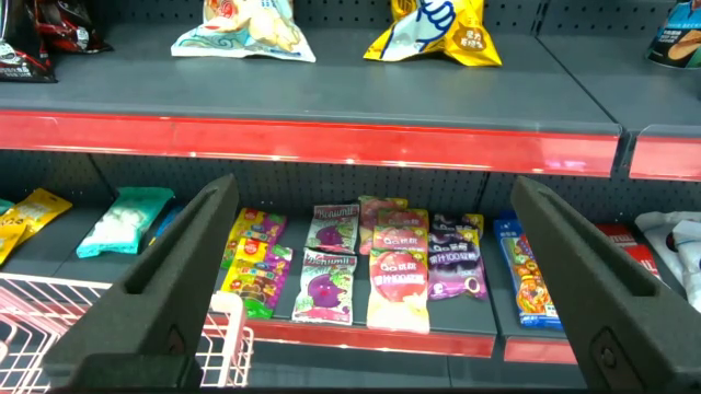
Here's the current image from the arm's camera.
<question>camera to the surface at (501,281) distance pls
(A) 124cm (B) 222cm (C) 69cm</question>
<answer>C</answer>
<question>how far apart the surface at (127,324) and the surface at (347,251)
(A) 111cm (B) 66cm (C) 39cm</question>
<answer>B</answer>
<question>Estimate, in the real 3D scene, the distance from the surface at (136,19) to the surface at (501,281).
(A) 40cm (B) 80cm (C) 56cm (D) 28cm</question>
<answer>B</answer>
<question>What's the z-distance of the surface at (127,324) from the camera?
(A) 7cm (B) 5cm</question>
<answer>A</answer>
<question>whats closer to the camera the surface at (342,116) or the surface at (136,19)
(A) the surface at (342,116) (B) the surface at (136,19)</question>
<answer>A</answer>
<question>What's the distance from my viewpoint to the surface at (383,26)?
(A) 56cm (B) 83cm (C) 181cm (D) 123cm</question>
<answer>A</answer>
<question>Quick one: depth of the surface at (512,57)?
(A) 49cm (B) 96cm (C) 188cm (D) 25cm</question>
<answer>A</answer>
